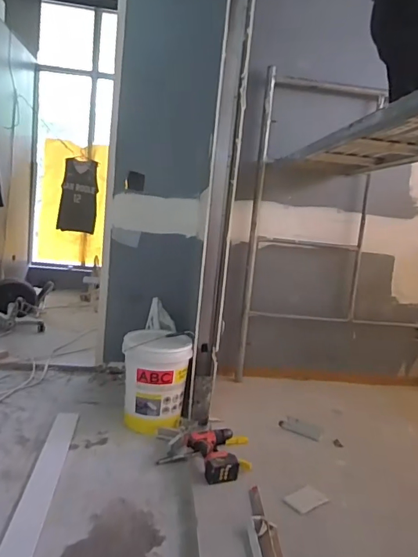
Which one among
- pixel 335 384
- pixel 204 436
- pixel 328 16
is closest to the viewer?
pixel 204 436

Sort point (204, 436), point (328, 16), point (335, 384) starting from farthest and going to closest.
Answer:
point (335, 384), point (328, 16), point (204, 436)

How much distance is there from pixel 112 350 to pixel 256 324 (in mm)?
797

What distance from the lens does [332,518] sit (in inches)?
51.35

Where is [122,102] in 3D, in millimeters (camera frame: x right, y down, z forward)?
(-440, -894, 2161)

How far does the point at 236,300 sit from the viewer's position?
2.278m

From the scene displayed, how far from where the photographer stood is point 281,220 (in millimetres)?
2269

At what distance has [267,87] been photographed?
214.2 cm

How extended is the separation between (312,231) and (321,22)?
0.994 metres

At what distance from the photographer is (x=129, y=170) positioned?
2.259 m

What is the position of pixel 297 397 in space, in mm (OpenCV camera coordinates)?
(455, 613, 2187)

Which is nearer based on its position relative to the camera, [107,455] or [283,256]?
[107,455]

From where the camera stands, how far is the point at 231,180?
1.784m

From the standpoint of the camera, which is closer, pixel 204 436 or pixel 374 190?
pixel 204 436

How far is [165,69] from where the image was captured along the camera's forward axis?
213.7 cm

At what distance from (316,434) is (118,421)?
2.779ft

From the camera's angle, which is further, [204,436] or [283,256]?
[283,256]

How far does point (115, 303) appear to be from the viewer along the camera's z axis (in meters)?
2.297

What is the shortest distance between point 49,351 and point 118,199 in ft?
3.263

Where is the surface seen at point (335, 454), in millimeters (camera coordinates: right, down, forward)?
(486, 673, 1633)

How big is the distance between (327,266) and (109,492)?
1516mm

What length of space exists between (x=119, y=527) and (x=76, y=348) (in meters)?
1.495

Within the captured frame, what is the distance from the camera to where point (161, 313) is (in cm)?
211.5
